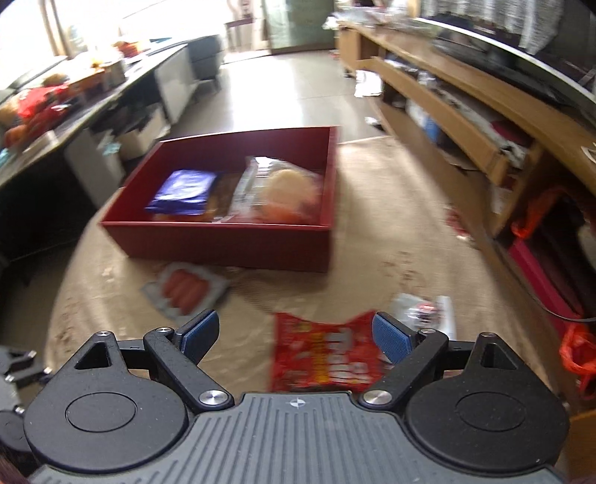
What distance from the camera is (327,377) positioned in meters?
0.209

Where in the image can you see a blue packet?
(183, 192)

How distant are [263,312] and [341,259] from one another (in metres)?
0.098

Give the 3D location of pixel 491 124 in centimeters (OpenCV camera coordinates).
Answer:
(35.4, -23.3, 37.8)

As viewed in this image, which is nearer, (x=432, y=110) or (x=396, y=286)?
(x=396, y=286)

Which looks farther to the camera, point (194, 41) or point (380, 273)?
point (194, 41)

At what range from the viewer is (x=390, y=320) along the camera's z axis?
115 millimetres

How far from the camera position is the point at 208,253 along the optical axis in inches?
11.09

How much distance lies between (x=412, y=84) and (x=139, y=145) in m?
0.843

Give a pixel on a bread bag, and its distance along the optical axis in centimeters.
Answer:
(287, 190), 28.5 centimeters

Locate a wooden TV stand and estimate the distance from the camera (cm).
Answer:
[466,101], 44.9 cm

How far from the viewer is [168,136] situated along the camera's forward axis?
1143mm

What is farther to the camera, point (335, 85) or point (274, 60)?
point (274, 60)

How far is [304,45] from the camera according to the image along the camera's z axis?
6.932 feet

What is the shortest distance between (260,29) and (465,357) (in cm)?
319.4

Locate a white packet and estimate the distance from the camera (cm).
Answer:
(428, 311), 22.8 cm

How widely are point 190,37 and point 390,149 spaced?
1.722 metres

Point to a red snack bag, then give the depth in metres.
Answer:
(328, 354), 0.222 metres

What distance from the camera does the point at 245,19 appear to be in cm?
240.9

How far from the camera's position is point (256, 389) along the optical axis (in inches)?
8.76

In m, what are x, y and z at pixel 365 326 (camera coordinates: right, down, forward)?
(0.058, 0.065, 0.233)

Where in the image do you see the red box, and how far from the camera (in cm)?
(231, 238), 25.5 cm

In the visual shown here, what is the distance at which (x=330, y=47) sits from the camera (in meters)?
2.129
